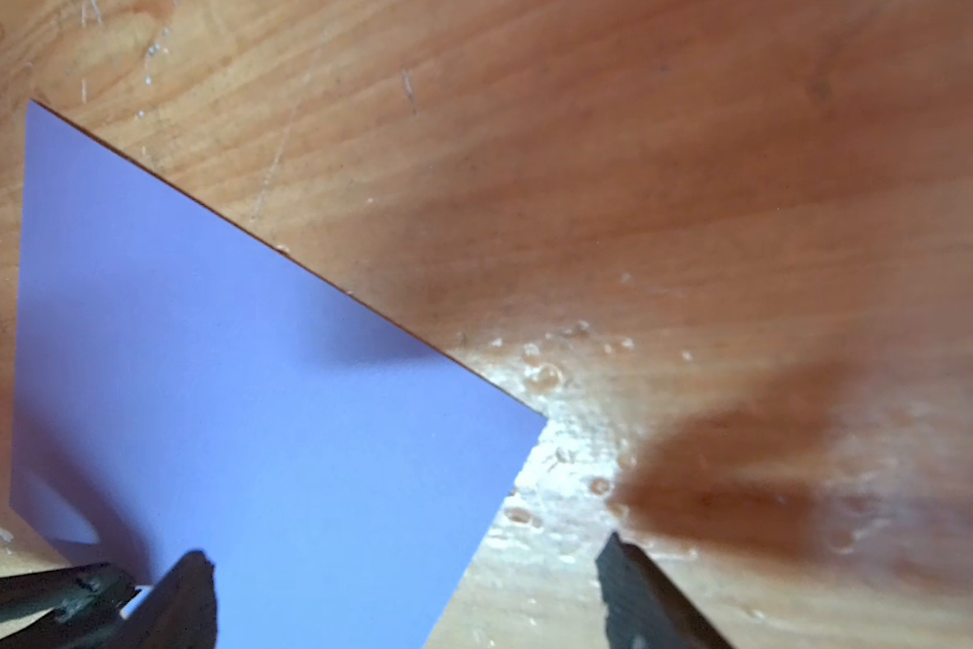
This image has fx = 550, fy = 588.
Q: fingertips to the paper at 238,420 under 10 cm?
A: Yep.
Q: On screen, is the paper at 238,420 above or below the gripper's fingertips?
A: Above.
